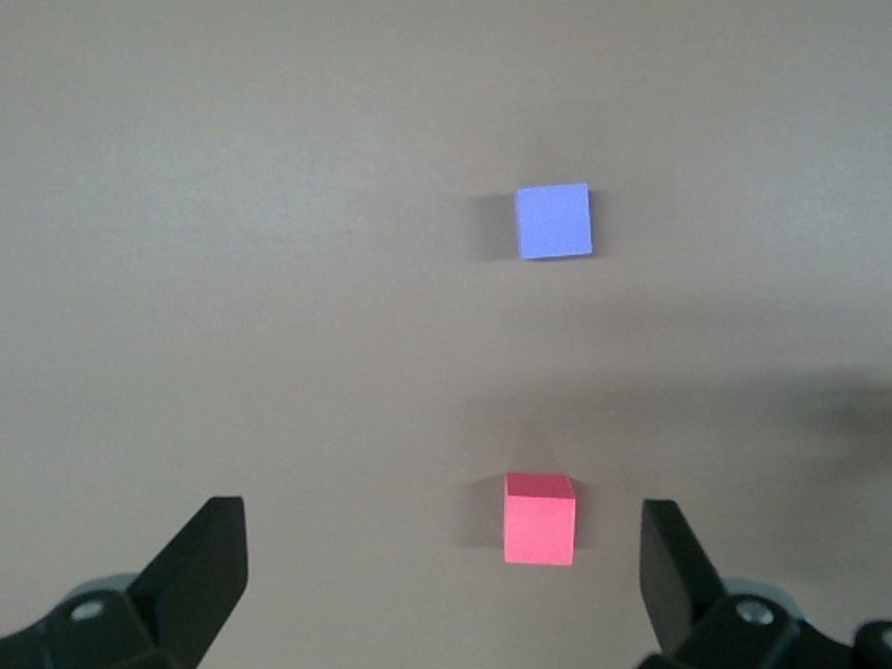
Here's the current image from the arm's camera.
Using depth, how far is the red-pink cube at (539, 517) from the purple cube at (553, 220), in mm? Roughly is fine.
approx. 263 millimeters
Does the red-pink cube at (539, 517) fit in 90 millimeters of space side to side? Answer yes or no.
yes
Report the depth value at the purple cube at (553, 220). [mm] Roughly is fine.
approx. 578 millimeters
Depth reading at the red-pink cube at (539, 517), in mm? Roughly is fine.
approx. 598 millimeters
